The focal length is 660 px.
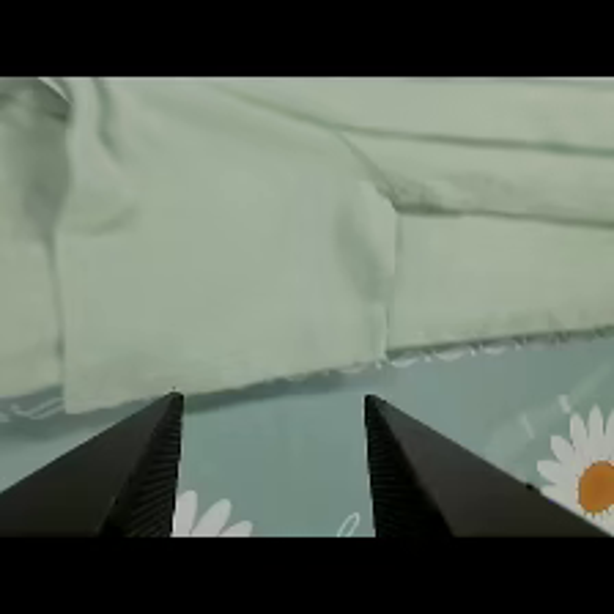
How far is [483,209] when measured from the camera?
0.41 meters

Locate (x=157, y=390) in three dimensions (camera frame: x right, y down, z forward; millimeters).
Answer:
(-68, 39, 348)

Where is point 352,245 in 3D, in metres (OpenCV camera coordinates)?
(0.038, -0.042, 0.383)

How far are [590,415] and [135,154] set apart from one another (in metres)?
0.35

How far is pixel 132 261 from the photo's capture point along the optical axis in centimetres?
33.9

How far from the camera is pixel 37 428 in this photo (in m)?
0.33

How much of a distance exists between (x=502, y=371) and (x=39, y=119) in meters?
0.31

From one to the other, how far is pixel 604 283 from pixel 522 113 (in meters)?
0.13

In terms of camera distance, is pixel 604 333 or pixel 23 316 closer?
pixel 23 316

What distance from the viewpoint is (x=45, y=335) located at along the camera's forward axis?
32.6 centimetres

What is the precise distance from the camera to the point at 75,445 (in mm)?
334

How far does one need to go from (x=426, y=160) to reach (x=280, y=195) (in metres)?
0.10

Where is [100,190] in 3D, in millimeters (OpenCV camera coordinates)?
(-93, -64, 331)

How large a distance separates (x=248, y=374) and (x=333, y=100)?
0.533 ft

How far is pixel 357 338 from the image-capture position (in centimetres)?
38.9

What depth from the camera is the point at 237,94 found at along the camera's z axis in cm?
35.4

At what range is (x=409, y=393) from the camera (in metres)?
0.40

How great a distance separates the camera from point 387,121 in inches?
15.24

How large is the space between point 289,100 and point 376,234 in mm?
92

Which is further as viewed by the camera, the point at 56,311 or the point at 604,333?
the point at 604,333
